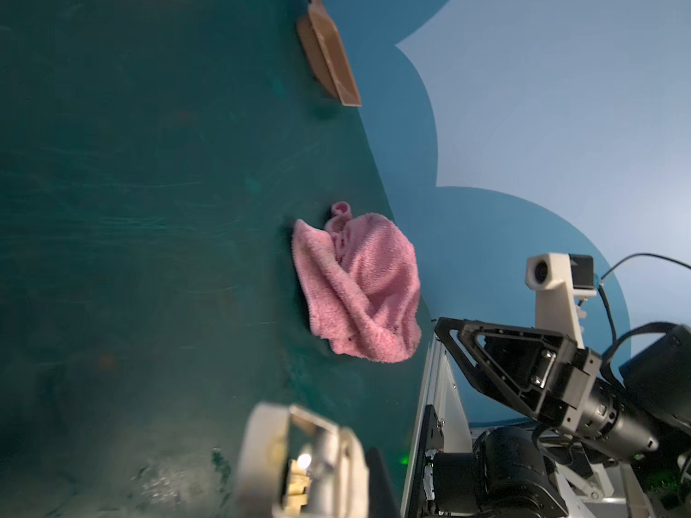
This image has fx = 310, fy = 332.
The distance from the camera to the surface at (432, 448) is 406 mm.
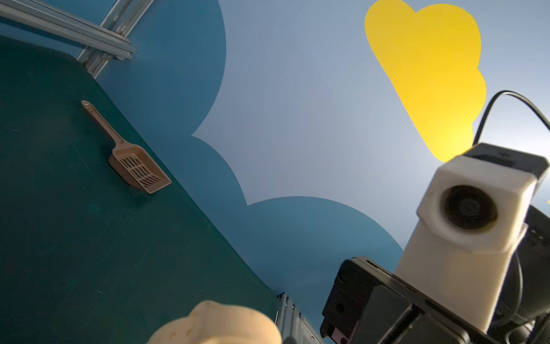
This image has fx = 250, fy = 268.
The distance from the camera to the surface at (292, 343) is 86 mm.
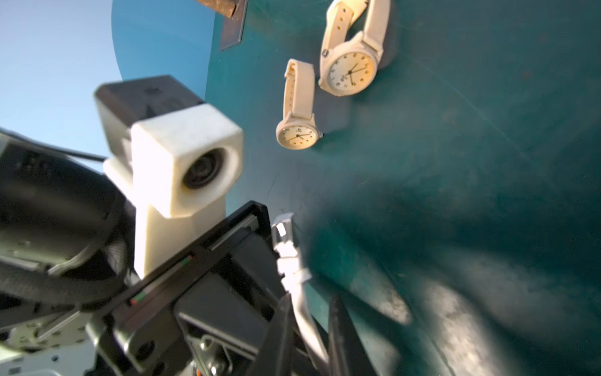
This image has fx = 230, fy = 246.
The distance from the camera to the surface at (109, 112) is 91 mm.
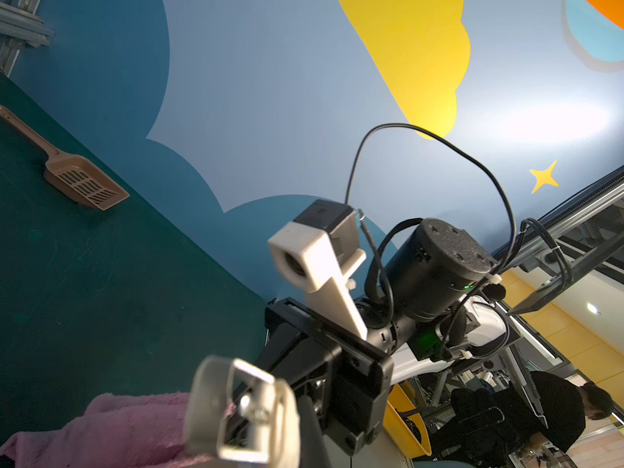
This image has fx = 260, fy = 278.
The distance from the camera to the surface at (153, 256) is 444 mm.
